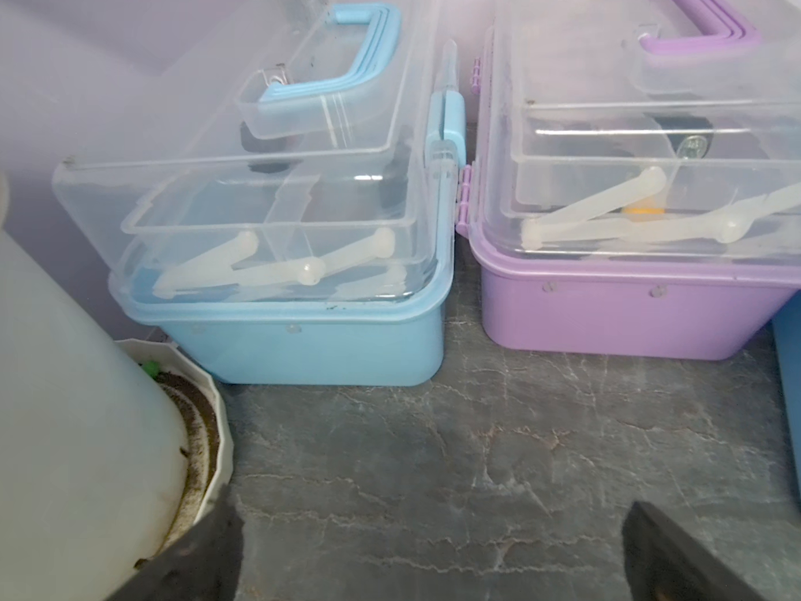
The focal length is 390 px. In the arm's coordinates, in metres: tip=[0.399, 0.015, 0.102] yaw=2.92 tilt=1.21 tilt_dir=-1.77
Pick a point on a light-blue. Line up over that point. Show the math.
Light-blue: at (296, 336)
Where the gripper would land: (437, 591)
Error right in the image ≈ -0.062 m
Error up in the image ≈ 0.089 m
Image right, in the arm's axes = (cos(yaw), sin(yaw)) = (cos(2.92), sin(2.92)) = (-0.976, 0.220)
Image up, in the arm's axes = (-sin(yaw), cos(yaw)) = (-0.220, -0.976)
Move = error right * image right + error up * image up = -0.062 * (-0.976, 0.220) + 0.089 * (-0.220, -0.976) = (0.041, -0.101) m
Goal = tip + move = (0.399, 0.015) + (0.041, -0.101) = (0.440, -0.086) m
Length of the move = sqrt(0.041^2 + (-0.101)^2) = 0.109 m
Lined up already (within 0.02 m)? 0.109 >= 0.02, so no
